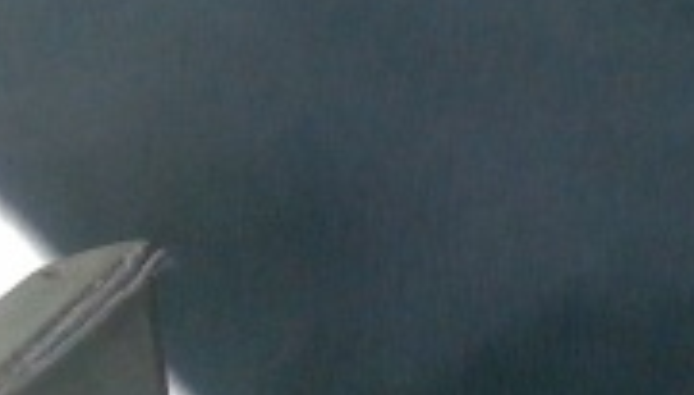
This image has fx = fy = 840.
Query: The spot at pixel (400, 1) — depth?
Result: The distance from the camera to the spot at pixel (400, 1) comes out to 7.6 inches.
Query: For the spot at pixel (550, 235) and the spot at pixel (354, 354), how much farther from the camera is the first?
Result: Subtracting the depth of the spot at pixel (354, 354) from that of the spot at pixel (550, 235) gives 0.9 inches.
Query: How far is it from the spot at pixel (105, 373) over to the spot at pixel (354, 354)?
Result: The straight-line distance between the spot at pixel (105, 373) and the spot at pixel (354, 354) is 2.5 inches.
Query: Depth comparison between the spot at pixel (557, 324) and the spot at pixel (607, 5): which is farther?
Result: Of the spot at pixel (557, 324) and the spot at pixel (607, 5), the one with the larger depth is the spot at pixel (607, 5).
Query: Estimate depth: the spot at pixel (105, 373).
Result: The depth at the spot at pixel (105, 373) is 3.2 inches.
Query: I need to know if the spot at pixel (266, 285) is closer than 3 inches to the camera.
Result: Nope.
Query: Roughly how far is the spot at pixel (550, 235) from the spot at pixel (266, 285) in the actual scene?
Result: The spot at pixel (266, 285) lies at a distance from the spot at pixel (550, 235) of about 2.2 inches.
